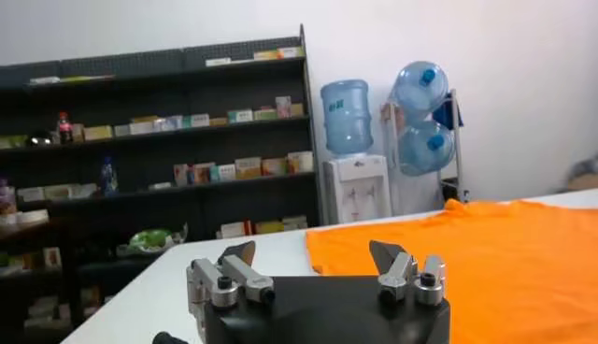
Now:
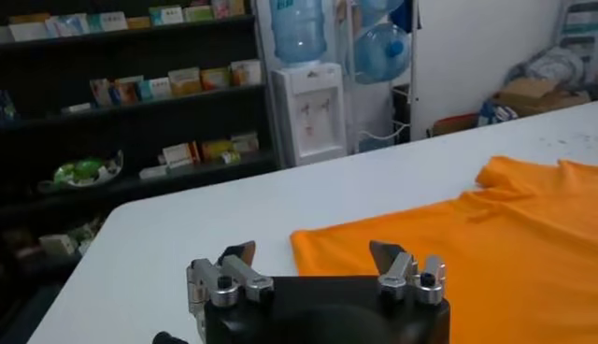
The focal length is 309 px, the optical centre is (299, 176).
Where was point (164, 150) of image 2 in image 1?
[222, 226]
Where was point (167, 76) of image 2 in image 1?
[234, 163]
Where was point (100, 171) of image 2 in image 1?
[166, 239]
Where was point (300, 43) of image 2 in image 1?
[348, 137]
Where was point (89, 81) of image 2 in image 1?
[173, 165]
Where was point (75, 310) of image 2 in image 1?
[127, 303]
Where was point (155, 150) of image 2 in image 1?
[215, 227]
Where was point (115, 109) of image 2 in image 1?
[189, 187]
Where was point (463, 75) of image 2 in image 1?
[518, 170]
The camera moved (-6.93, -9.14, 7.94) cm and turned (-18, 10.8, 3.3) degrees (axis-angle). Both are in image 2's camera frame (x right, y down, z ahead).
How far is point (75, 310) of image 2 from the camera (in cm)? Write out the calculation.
Same point in image 1: (127, 303)
Lens distortion: small
With the camera's turn undone = (127, 303) rotated by (18, -10.8, -3.3) degrees = (66, 220)
Shift in y = 220 - 310 = -90 px
Pixels from centre = 220 - 176 = 44 px
Depth = (focal length * move down - pixels from centre * move ahead) / shift = (309 * (-9.14) - 44 * 7.94) / (-90) = (-2824.26 - 349.36) / (-90) = -3173.62 / (-90) = 35.3 cm
